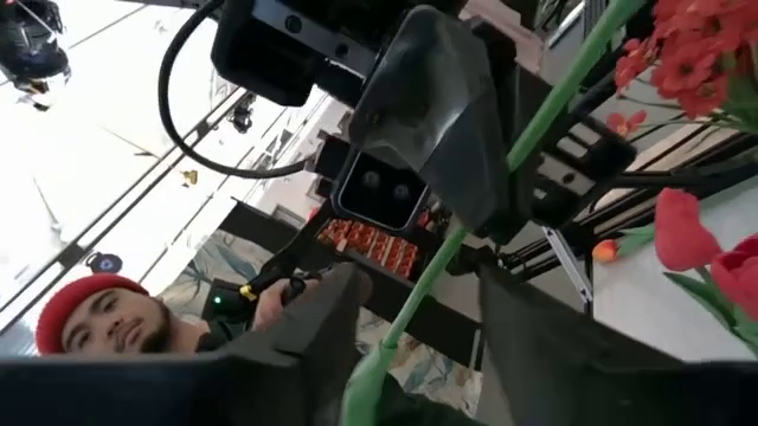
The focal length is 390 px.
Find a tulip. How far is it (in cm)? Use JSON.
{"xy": [688, 247], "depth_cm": 20.5}
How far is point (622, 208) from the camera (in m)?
0.70
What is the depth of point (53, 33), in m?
2.83
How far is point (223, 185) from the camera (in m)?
3.83
